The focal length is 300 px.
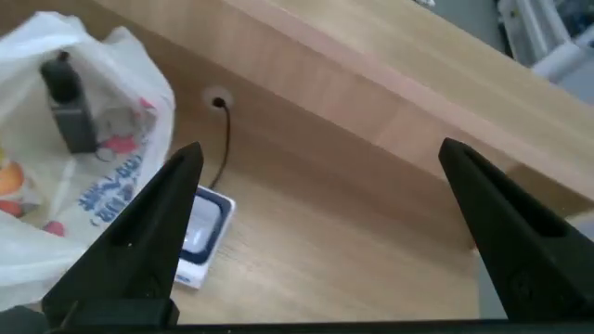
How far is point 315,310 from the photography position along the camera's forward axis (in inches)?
18.14
